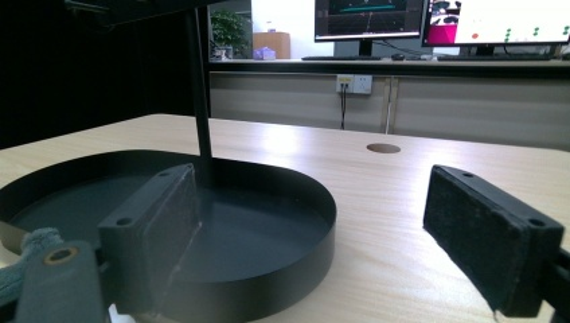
> Depth difference? the point at 359,45 vs. the post at pixel 199,86. No need to be exact. Tell me briefly.
Roughly 148 centimetres farther from the camera.
> Depth difference? the point at 222,28 vs. the tray at pixel 282,268. No need to be exact. Tell me briefly.
Roughly 177 centimetres farther from the camera.
> Depth difference? the point at 319,124 vs. the point at 77,199. No need to be exact. Tell me briefly.
Roughly 127 centimetres farther from the camera.
> Depth difference? the point at 277,86 vs. the point at 277,156. No need to be exact. Tell me briefly.
Roughly 116 centimetres farther from the camera.
> From the camera, how far is the point at 36,41? No need to be exact. Tell me briefly.
81 centimetres, roughly.
